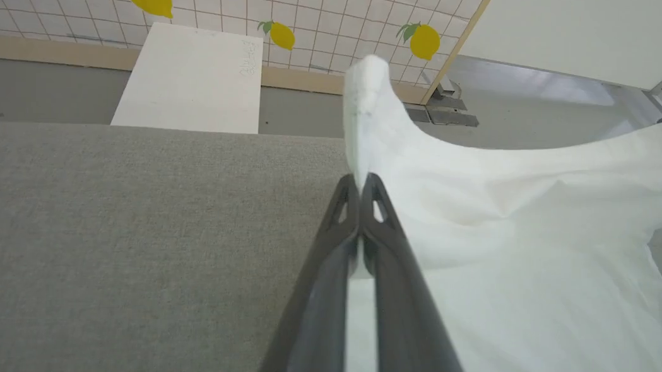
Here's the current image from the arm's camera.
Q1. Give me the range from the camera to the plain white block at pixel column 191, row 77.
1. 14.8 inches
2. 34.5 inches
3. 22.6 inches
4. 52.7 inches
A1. 3. 22.6 inches

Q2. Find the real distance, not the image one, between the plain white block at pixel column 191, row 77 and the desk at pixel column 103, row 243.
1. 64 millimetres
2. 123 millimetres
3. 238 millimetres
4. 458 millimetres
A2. 4. 458 millimetres

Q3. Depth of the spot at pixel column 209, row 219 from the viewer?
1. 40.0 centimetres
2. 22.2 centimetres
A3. 2. 22.2 centimetres

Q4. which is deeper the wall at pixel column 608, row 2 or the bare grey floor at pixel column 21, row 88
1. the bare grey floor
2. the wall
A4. 2. the wall

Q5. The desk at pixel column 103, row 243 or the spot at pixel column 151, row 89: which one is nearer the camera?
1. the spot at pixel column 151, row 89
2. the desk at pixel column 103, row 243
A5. 2. the desk at pixel column 103, row 243

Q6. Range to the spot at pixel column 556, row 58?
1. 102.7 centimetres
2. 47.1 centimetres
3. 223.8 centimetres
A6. 1. 102.7 centimetres

